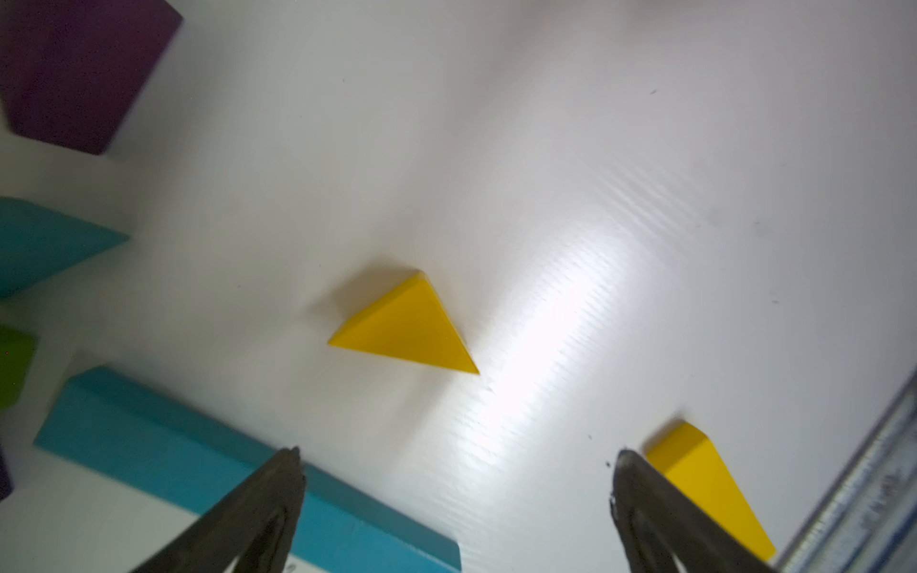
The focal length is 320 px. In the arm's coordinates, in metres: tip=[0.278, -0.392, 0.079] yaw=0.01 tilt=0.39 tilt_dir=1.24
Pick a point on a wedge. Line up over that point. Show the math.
Wedge: pixel (412, 330)
Spot straight below the gripper: (441, 384)
Gap right in the picture ≈ -0.013 m
Gap up in the picture ≈ 0.029 m
Picture right, in the arm's axes = (cos(yaw), sin(yaw)) = (cos(0.01), sin(0.01)) = (1.000, 0.010)
Picture up, in the arm's axes = (-sin(yaw), cos(yaw)) = (-0.010, 1.000)
Move = gap right * picture right + gap up * picture up = -0.013 * (1.000, 0.010) + 0.029 * (-0.010, 1.000) = (-0.013, 0.029) m
Goal = tip + move = (0.278, -0.392) + (-0.013, 0.029) = (0.265, -0.363) m
Length of the move = sqrt((-0.013)^2 + 0.029^2) = 0.032 m
Lined up before moving (within 0.02 m)? 0.032 >= 0.02, so no
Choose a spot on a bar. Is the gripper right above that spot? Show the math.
Bar: pixel (198, 472)
Spot straight below the gripper: (441, 384)
Gap right in the picture ≈ -0.101 m
Gap up in the picture ≈ -0.025 m
Picture right, in the arm's axes = (cos(yaw), sin(yaw)) = (cos(0.01), sin(0.01)) = (1.000, 0.010)
Picture up, in the arm's axes = (-sin(yaw), cos(yaw)) = (-0.010, 1.000)
Move = gap right * picture right + gap up * picture up = -0.101 * (1.000, 0.010) + (-0.025) * (-0.010, 1.000) = (-0.101, -0.026) m
Goal = tip + move = (0.278, -0.392) + (-0.101, -0.026) = (0.177, -0.418) m
Length of the move = sqrt((-0.101)^2 + (-0.026)^2) = 0.104 m
Lined up (within 0.02 m)? 0.104 >= 0.02, so no
